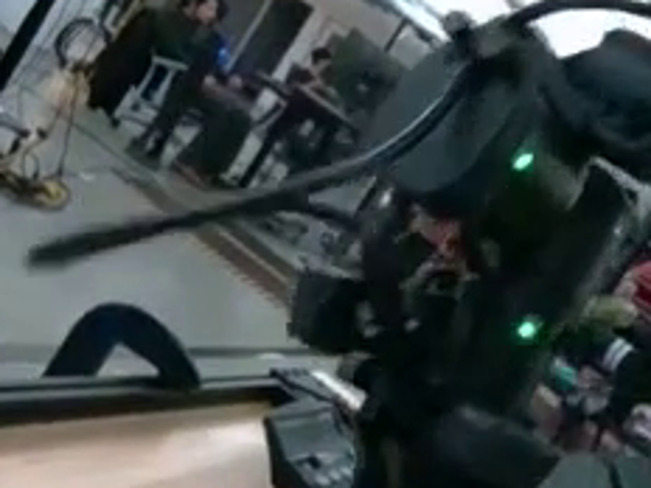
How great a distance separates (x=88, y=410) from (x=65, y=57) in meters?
4.490

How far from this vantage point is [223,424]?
0.733 meters

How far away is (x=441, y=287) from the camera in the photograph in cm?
35.2

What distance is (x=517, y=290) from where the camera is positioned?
1.127ft

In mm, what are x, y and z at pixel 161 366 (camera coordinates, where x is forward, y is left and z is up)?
(718, 118, -93)

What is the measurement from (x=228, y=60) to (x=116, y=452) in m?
4.674

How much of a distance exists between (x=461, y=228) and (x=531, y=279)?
33 mm

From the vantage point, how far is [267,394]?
2.704 feet

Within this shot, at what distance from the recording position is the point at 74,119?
5159 mm

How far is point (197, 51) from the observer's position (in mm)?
5158

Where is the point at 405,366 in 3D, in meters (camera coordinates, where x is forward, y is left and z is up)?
(0.363, -0.032, -0.049)

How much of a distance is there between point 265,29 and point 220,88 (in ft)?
1.278

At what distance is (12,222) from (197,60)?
1.580 meters

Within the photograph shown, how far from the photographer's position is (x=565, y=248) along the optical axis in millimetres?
340

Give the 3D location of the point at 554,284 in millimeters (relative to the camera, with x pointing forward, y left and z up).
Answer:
(341, -87, -15)

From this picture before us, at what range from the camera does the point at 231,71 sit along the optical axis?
5137mm

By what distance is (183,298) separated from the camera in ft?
13.881
